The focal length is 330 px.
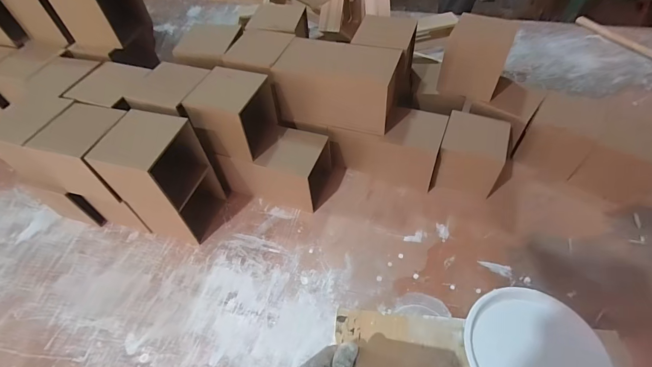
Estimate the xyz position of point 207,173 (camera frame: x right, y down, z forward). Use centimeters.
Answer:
(-21.6, -1.8, 60.8)

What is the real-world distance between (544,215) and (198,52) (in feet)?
2.339

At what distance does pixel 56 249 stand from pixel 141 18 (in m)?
0.494

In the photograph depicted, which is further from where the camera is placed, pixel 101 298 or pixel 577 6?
pixel 577 6

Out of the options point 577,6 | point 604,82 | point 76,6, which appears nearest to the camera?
point 76,6

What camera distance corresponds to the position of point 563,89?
0.855 metres

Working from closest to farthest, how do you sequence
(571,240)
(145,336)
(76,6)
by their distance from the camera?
1. (145,336)
2. (571,240)
3. (76,6)

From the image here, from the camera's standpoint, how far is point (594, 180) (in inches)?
25.40

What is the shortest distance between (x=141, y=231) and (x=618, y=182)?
0.914 meters

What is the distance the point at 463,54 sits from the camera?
2.005ft

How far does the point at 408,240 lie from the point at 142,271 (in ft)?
1.599

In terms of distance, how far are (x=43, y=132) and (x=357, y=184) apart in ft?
1.789

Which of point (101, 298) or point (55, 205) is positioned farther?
point (55, 205)

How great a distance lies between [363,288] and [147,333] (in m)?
0.356

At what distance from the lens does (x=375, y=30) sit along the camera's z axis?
0.650 metres

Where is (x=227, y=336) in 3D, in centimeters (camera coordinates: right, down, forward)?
(-15.5, 24.1, 52.5)

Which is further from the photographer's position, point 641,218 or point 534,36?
point 534,36

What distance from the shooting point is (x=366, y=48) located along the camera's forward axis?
2.028 ft

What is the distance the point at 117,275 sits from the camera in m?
0.602

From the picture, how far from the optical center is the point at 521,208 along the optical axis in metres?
0.638

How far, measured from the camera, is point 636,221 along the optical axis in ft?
2.008

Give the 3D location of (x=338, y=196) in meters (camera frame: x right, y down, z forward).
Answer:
(0.025, 0.026, 0.682)

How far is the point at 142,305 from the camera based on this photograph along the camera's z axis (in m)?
0.562
